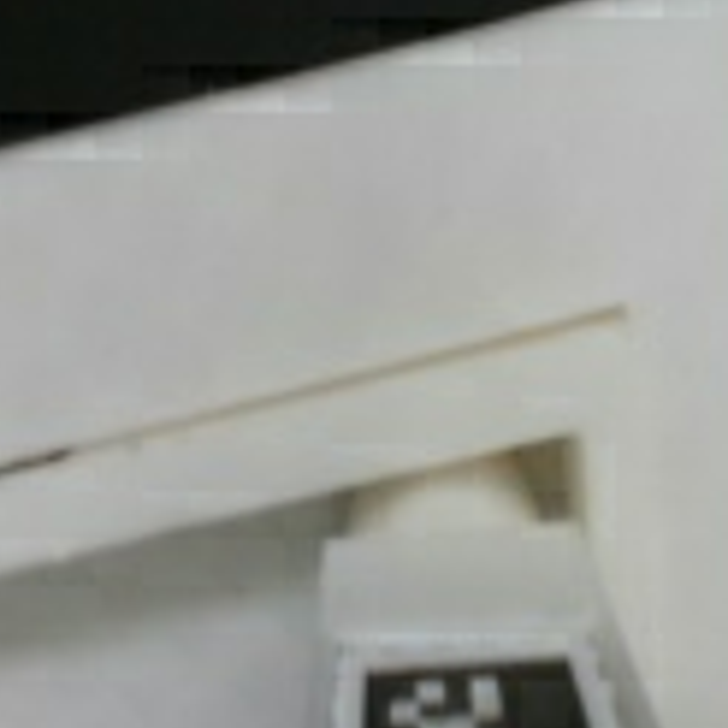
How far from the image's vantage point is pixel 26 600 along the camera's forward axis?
0.152m

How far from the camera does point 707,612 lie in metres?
0.115

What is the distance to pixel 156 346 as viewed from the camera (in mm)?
118

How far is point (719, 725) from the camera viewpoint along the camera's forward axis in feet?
0.382

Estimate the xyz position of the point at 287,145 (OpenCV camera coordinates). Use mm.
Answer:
(-9, -15, 113)

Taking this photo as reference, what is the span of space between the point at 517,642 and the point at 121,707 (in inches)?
3.44

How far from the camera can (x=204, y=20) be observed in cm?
13.9

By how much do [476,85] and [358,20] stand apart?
0.105 feet

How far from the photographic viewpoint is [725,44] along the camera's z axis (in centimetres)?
10.7

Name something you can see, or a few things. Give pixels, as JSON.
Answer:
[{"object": "corner socket", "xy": [488, 517]}]

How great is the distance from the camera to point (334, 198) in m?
0.113

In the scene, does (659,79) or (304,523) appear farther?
(304,523)

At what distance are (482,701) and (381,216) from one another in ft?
0.142

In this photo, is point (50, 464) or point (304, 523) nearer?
point (50, 464)

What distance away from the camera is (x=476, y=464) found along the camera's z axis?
0.395 feet

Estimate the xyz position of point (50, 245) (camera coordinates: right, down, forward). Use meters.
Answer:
(-0.038, -0.008, 0.117)

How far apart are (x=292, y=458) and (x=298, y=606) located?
3.4cm
